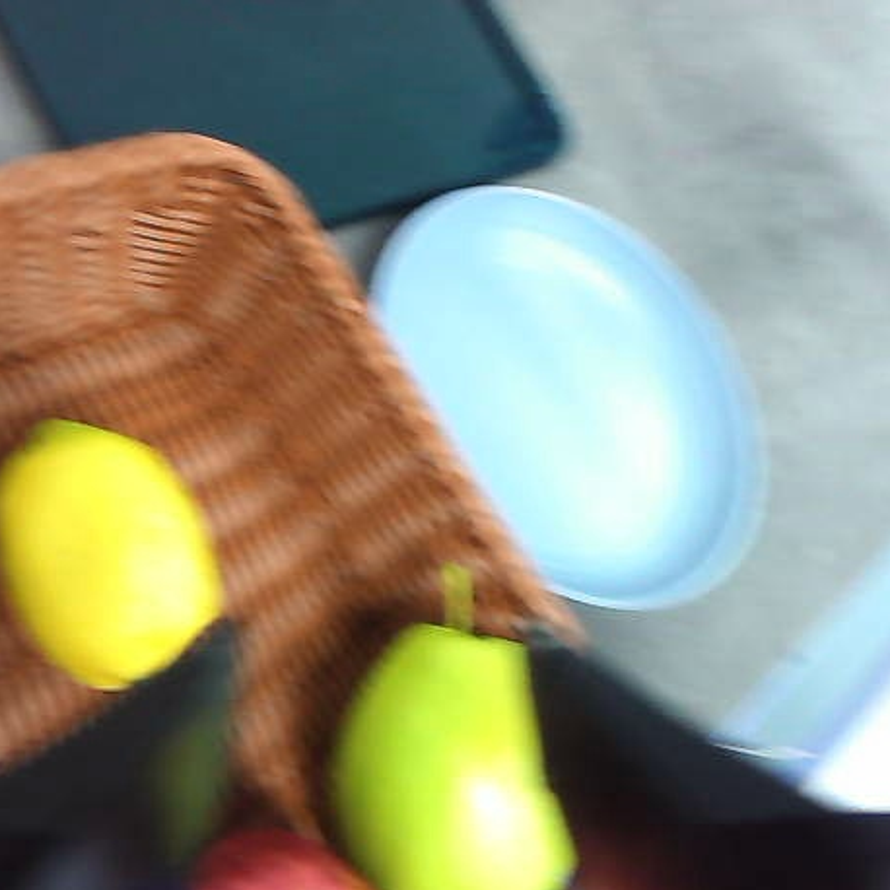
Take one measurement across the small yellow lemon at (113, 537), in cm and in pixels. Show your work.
Physical size ≈ 5.8 cm
Opposite edges: (13, 614), (183, 484)
Size in pixels = √((183 - 13)² + (614 - 484)²) = 214 px
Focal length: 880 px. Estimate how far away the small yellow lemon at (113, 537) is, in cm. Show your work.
Depth = focal length · physical size / size in pixels = 880 · 5.8 / 214 = 23.9 cm
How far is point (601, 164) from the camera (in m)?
0.49
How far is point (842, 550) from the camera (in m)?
0.47
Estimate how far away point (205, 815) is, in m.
0.11
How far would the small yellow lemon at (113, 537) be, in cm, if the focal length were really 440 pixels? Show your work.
Depth = focal length · physical size / size in pixels = 440 · 5.8 / 214 = 11.9 cm
